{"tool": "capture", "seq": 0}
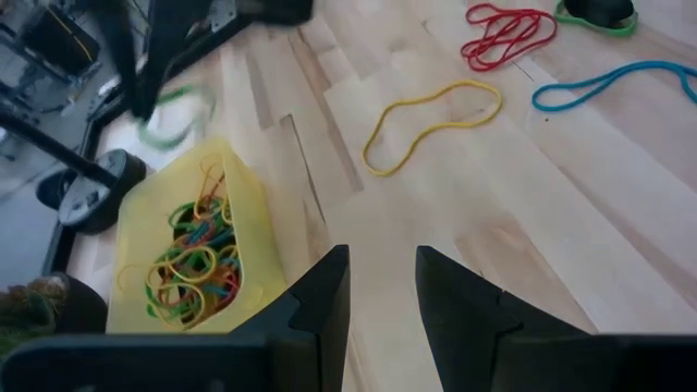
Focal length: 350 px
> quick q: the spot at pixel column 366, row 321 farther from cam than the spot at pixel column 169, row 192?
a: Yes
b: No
b
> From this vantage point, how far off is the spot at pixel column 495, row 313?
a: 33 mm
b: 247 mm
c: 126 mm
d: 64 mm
d
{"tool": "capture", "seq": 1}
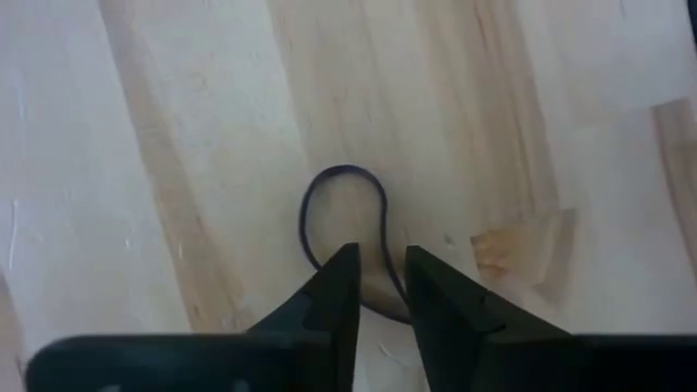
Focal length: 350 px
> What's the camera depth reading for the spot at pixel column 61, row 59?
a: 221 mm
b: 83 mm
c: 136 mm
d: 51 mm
b
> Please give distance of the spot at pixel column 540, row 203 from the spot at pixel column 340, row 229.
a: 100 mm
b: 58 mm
b
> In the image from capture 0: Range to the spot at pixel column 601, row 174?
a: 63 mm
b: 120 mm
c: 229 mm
c
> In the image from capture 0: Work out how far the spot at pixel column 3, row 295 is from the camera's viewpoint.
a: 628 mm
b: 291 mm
b
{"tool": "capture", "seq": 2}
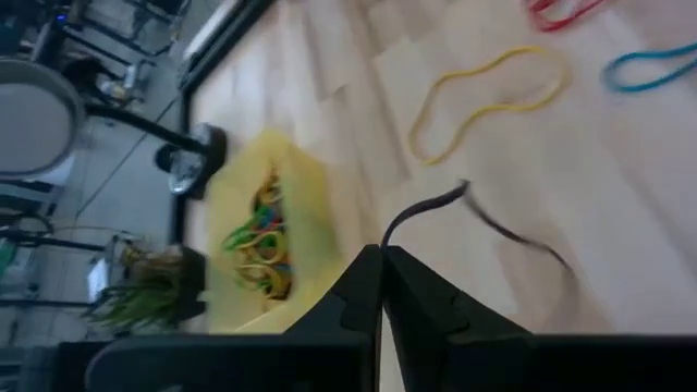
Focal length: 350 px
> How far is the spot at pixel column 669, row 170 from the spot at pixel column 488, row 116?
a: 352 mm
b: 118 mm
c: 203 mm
b
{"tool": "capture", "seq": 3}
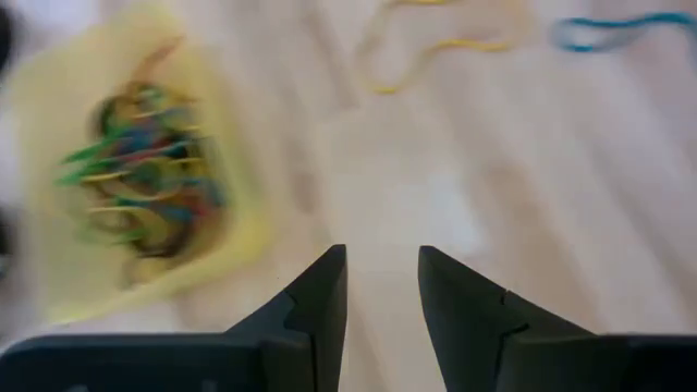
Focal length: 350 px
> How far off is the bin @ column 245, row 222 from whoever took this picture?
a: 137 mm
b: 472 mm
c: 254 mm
c
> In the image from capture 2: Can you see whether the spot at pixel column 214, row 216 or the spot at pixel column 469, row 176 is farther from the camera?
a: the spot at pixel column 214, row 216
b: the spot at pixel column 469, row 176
a
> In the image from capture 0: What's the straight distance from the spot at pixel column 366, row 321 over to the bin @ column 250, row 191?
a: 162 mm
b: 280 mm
a
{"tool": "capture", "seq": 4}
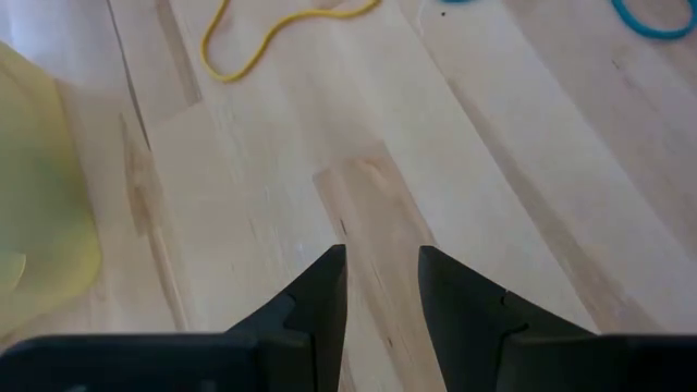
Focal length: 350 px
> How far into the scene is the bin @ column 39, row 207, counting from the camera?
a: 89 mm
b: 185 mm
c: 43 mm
b
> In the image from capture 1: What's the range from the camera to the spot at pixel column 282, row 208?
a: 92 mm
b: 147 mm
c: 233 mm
a
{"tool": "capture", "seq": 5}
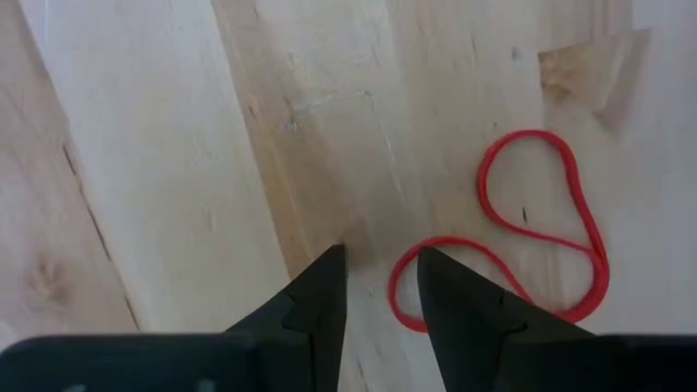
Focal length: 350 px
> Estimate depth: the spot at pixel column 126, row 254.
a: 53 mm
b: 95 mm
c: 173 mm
b
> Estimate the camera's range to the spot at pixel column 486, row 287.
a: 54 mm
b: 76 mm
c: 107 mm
b
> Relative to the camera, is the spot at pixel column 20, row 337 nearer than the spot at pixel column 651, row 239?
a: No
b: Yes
b
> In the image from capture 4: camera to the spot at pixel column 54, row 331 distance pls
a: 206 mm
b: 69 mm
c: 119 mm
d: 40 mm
a
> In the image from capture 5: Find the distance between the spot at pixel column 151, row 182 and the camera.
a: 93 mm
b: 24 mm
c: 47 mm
a
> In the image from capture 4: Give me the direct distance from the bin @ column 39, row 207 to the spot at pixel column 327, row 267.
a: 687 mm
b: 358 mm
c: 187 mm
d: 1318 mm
c
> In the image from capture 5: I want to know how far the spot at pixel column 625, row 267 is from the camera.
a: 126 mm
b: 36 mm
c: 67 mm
a
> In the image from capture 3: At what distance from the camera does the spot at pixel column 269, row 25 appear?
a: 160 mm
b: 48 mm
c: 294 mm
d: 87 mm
c
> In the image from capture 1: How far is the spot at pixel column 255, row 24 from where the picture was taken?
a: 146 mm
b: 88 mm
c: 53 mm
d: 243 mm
b
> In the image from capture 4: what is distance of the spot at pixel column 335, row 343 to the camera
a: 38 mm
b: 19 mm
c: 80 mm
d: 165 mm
c
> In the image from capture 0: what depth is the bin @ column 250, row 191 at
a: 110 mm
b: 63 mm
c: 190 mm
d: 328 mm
d
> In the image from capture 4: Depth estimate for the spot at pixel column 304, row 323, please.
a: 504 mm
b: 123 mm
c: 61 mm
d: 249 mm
c
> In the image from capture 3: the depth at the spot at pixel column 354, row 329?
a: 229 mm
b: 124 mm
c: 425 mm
a
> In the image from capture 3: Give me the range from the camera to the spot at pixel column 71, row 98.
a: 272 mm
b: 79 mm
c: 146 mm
a
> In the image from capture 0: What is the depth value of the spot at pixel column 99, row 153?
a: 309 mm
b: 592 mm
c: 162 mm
b
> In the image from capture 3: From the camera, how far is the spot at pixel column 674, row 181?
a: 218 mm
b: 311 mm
a
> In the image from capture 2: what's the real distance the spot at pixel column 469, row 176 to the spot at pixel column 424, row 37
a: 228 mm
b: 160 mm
b
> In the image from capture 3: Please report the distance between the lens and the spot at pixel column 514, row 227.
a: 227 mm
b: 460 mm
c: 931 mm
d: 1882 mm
a
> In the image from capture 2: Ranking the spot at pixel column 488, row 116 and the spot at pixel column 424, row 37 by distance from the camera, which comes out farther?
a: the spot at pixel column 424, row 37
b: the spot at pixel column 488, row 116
a
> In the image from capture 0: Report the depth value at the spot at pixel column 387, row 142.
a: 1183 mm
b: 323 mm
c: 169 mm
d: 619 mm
b
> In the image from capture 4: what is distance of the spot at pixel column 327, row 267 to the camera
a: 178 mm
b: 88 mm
b
